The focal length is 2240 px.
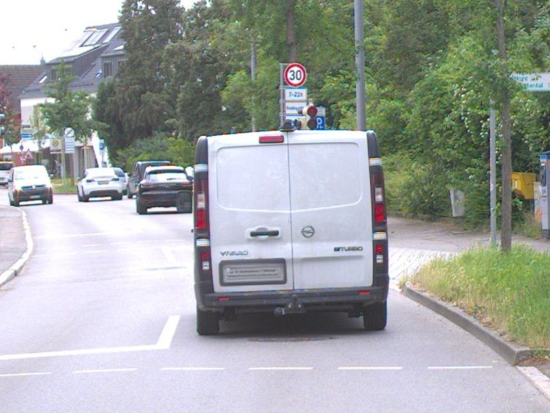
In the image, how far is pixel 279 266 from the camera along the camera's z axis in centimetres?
2040

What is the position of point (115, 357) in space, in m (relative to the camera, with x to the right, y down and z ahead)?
(-1.40, 1.31, 19.61)

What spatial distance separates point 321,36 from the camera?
5825 centimetres

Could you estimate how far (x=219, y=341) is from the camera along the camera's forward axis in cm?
2077

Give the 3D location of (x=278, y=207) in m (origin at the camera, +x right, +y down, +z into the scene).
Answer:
(0.04, 0.01, 20.44)

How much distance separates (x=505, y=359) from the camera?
58.4 ft

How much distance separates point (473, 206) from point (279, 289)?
31.9 metres

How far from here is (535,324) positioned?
1831 centimetres

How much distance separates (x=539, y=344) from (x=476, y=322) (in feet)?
14.4

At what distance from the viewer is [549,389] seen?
15.7 m

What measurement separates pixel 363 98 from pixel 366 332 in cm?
5311

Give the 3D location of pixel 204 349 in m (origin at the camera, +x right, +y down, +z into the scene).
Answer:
(-0.62, 1.25, 19.72)

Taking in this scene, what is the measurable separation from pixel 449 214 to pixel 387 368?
132ft

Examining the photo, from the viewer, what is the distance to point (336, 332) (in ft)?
70.3

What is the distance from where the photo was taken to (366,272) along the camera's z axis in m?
20.5

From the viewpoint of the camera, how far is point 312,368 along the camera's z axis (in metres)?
17.4
